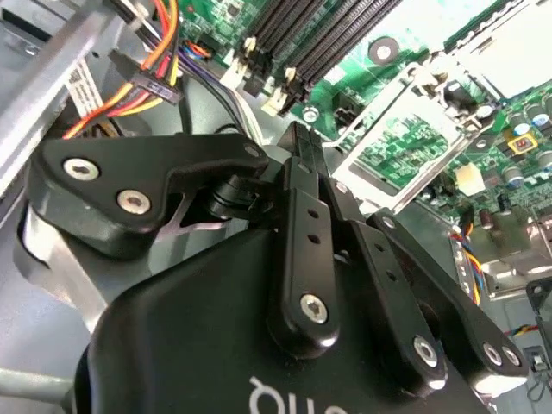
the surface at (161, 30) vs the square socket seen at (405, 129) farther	the square socket seen at (405, 129)
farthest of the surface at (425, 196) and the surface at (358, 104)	the surface at (425, 196)
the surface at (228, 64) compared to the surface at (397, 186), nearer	the surface at (228, 64)
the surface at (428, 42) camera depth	134 mm
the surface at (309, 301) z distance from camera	69 mm
